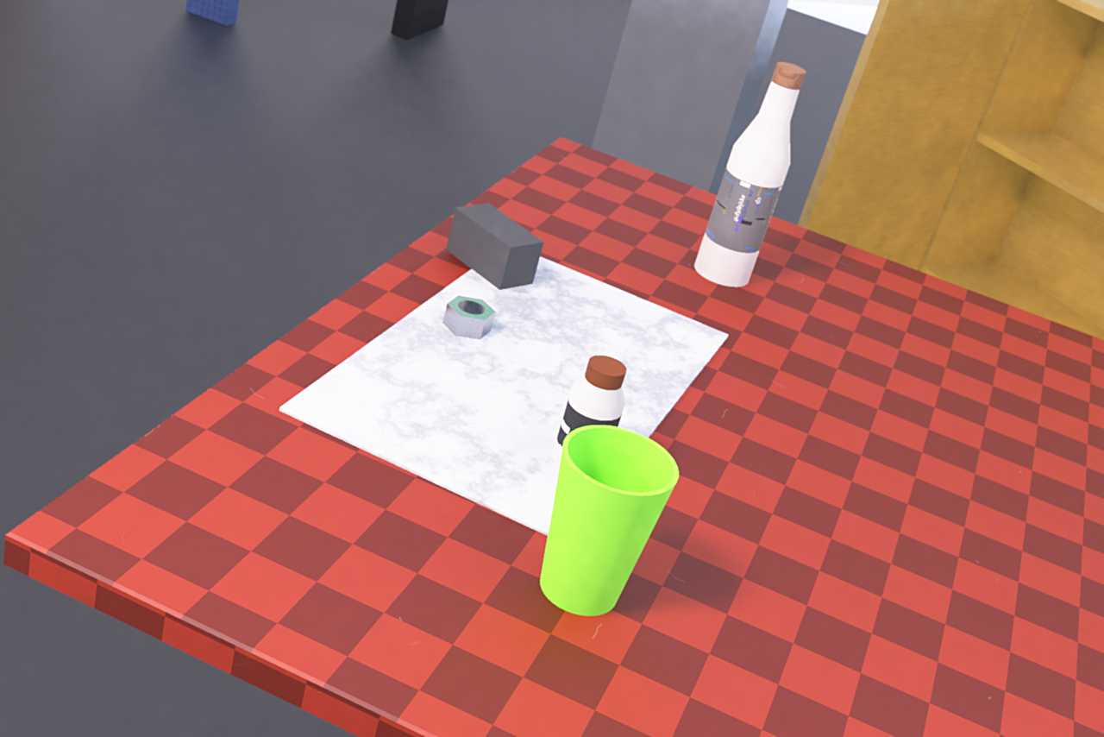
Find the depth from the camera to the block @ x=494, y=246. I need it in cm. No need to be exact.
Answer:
131 cm
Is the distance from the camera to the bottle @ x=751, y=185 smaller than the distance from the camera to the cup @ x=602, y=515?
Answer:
no
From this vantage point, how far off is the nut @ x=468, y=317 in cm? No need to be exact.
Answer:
121 cm
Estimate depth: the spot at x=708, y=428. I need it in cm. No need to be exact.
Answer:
120 cm
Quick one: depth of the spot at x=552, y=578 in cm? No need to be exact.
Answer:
93 cm
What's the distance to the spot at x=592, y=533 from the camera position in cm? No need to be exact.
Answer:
90 cm
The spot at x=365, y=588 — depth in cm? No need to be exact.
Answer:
91 cm
